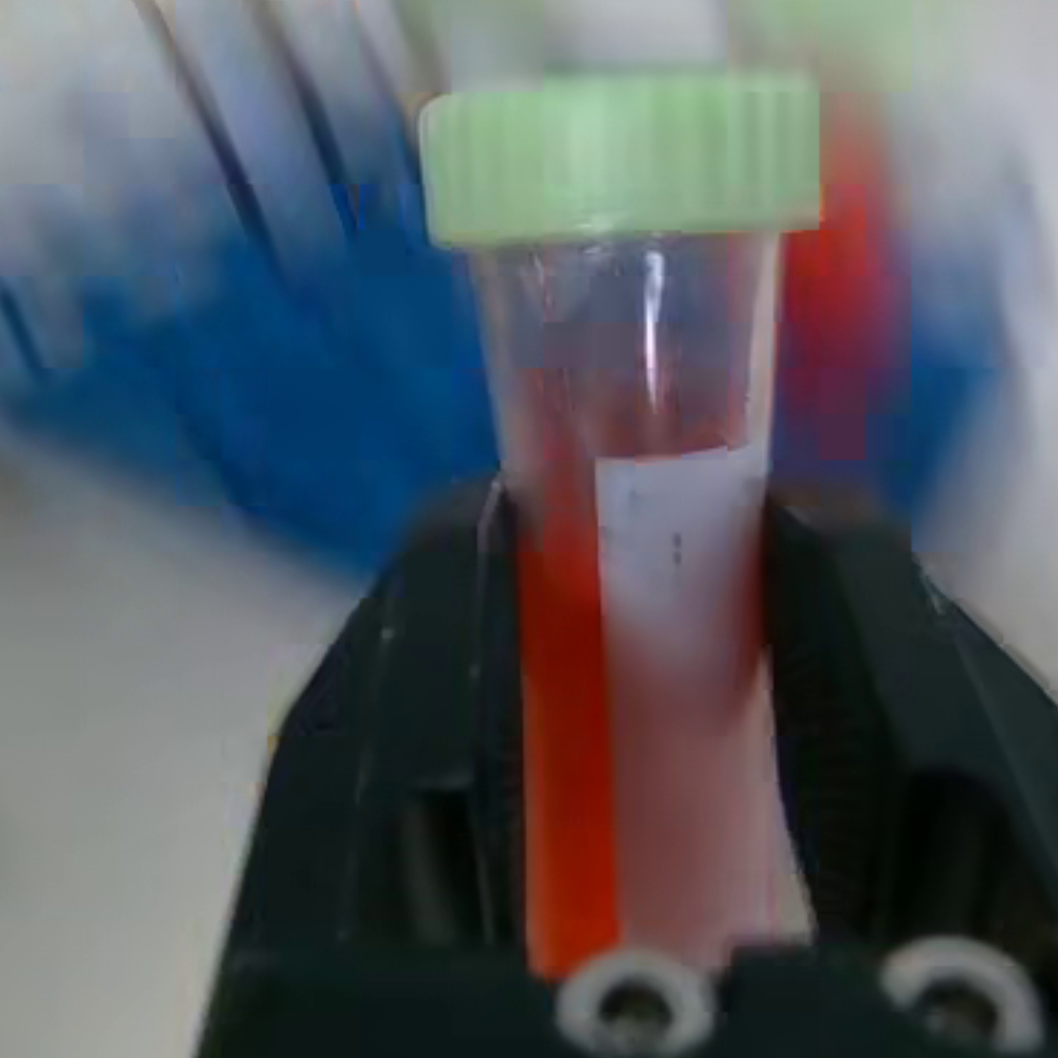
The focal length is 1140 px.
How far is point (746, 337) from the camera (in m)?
0.091
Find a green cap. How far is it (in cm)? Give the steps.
Position in the image: (579, 153)
Endpoints: (425, 167), (818, 145)
Size in pixels = √((818 - 425)² + (167 - 145)²) = 394 px
Actual size ≈ 3.0 cm
Distance from the camera = focal length · actual size / size in pixels = 1140 · 3.0 / 394 = 8.7 cm
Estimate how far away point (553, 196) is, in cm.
8.3
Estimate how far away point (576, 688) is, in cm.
9.9
